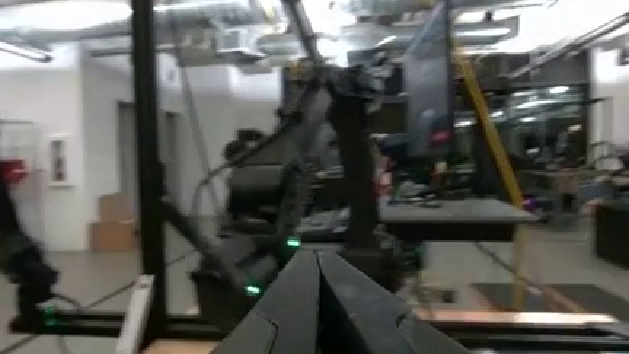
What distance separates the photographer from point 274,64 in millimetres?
5403

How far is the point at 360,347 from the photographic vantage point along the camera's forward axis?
72 millimetres

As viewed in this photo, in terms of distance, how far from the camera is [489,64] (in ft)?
17.196

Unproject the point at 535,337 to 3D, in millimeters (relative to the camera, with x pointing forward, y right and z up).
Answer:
(726, 328, -241)

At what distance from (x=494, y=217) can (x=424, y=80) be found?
0.446 m

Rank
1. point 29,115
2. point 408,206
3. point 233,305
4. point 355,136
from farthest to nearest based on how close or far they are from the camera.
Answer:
point 29,115, point 408,206, point 355,136, point 233,305

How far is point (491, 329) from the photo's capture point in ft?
2.484

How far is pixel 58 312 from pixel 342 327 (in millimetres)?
868

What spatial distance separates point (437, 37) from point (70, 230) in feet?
16.719

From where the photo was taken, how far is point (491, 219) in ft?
3.696

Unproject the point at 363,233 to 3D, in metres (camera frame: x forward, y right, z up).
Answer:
(0.685, 0.068, -0.082)

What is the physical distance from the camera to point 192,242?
2.454 ft

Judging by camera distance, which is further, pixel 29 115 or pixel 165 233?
pixel 29 115

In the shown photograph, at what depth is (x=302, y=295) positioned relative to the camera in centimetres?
7.9

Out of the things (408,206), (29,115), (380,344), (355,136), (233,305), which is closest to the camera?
(380,344)

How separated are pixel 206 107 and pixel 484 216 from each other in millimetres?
4668

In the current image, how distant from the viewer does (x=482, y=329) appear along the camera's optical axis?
75.6 cm

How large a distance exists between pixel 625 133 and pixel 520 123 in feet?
3.197

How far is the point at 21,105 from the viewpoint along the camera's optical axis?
5.023m

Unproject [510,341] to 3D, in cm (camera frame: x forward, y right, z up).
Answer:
(71.3, 28.7, -24.3)

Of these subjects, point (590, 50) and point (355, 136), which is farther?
point (590, 50)

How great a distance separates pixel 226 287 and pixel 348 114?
32.7 centimetres

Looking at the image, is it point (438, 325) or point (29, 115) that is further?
point (29, 115)
